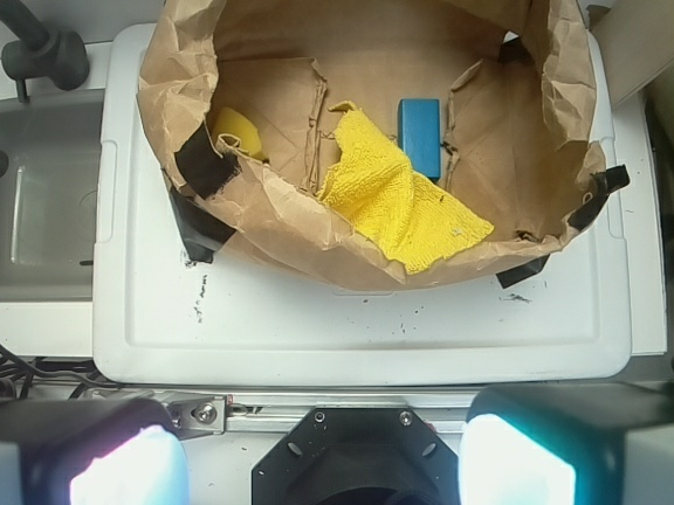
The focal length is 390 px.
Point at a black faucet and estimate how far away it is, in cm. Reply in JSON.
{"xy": [22, 54], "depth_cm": 28.3}
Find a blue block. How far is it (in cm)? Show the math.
Pixel: (420, 136)
Opposite edges: (418, 98), (418, 171)
Apparent span = 171 − 98 = 73 px
Actual span ≈ 5.6 cm
Distance = focal length × actual span ÷ apparent span = 390 × 5.6 ÷ 73 = 29.9 cm
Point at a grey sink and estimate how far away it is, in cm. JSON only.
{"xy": [22, 198], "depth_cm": 34.8}
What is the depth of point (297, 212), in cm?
17.1
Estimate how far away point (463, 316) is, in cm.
28.4
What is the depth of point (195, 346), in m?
0.29
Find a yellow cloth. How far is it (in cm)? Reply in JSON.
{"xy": [396, 198], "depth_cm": 25.8}
